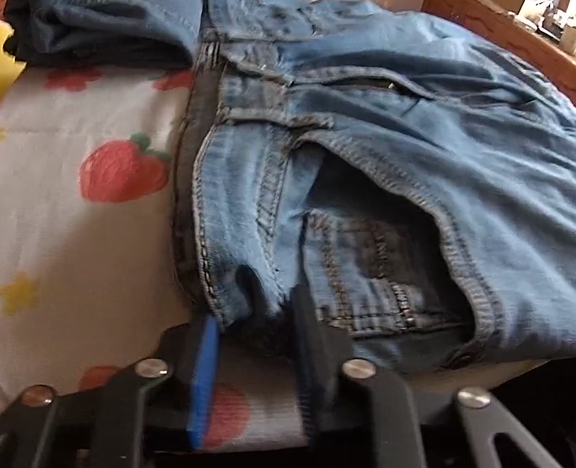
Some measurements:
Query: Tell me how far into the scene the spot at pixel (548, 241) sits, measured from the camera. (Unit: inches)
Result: 6.9 in.
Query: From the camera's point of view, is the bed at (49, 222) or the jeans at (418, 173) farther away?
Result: The jeans.
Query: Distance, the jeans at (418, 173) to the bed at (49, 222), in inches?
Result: 6.6 in.
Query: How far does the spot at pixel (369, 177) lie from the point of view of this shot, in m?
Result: 0.175 m.
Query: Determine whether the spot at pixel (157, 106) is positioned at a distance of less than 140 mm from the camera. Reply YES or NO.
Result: NO.
